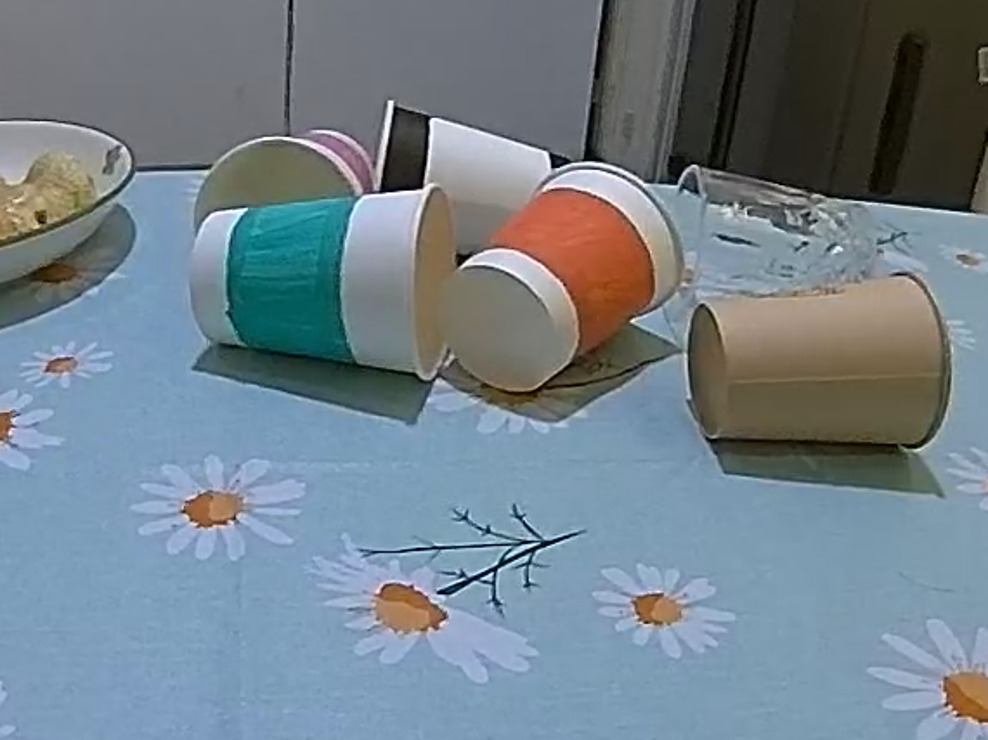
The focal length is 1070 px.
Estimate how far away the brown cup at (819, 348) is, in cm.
39.3
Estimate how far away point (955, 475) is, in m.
0.394
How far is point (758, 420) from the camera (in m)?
0.377
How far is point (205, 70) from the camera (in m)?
1.564
